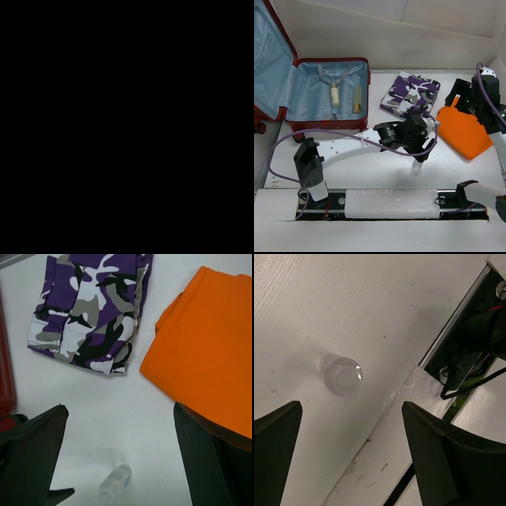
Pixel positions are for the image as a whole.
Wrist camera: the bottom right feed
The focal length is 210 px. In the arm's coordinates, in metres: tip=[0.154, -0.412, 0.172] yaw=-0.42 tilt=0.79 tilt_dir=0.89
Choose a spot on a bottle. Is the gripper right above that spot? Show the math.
Bottle: at (342, 375)
Going straight down, the gripper lands at: (340, 392)
Error right in the image ≈ 0.002 m
Error up in the image ≈ 0.017 m
Image right, in the arm's axes = (cos(yaw), sin(yaw)) = (cos(-0.42), sin(-0.42)) = (0.913, -0.408)
Image up, in the arm's axes = (-sin(yaw), cos(yaw)) = (0.408, 0.913)
Move = error right · image right + error up · image up = 0.002 · (0.913, -0.408) + 0.017 · (0.408, 0.913) = (0.009, 0.015) m
Goal = tip + move = (0.154, -0.412) + (0.009, 0.015) = (0.163, -0.397) m
Distance to move = √(0.009² + 0.015²) = 0.017 m
Lined up (within 0.02 m)? 0.017 < 0.02, so yes
